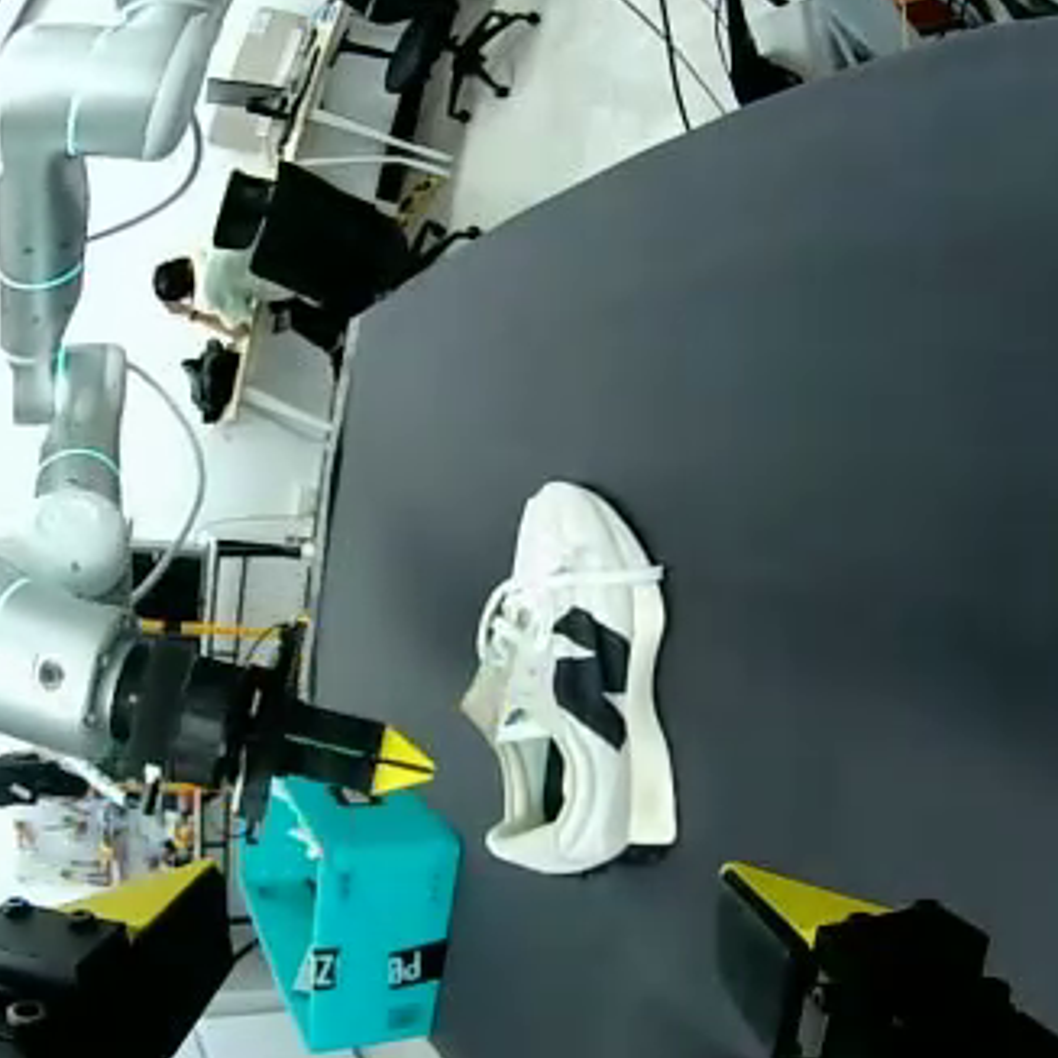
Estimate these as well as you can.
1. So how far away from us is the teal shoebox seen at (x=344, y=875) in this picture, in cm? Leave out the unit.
63.4
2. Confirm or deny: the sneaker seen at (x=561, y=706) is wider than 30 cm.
Nope
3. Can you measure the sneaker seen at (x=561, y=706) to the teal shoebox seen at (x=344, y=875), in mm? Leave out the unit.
335
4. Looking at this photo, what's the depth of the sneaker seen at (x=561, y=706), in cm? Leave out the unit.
43.4
